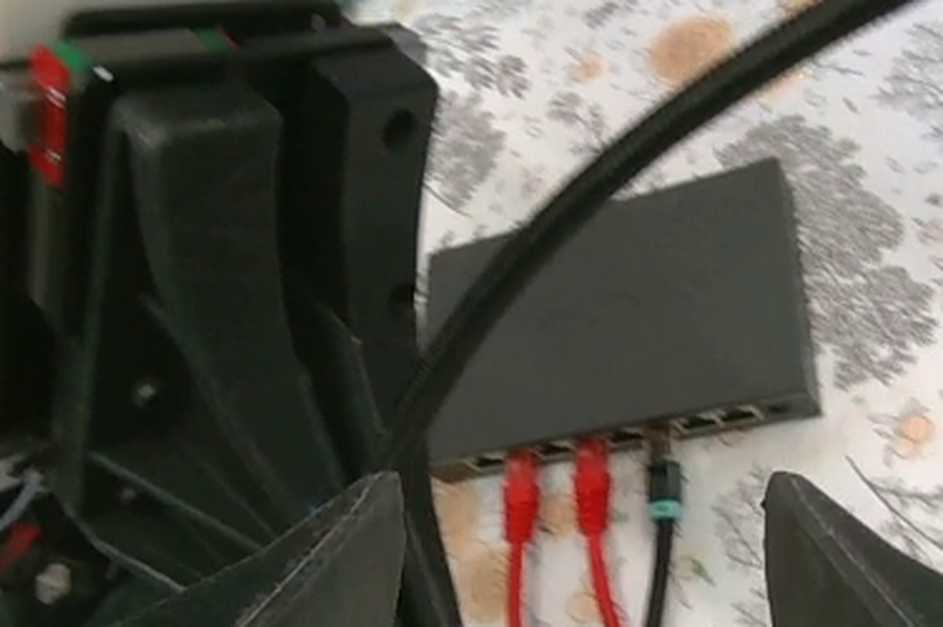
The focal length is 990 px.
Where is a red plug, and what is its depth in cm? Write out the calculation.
Location: (595, 485)
Endpoints: (593, 440), (593, 535)
Apparent size = 535 - 440 = 95 px
Actual size ≈ 3.6 cm
Depth = focal length × actual size / apparent size = 990 × 3.6 / 95 = 37.5 cm
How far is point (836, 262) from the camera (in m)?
0.38
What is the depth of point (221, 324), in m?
0.15
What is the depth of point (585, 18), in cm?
49.2
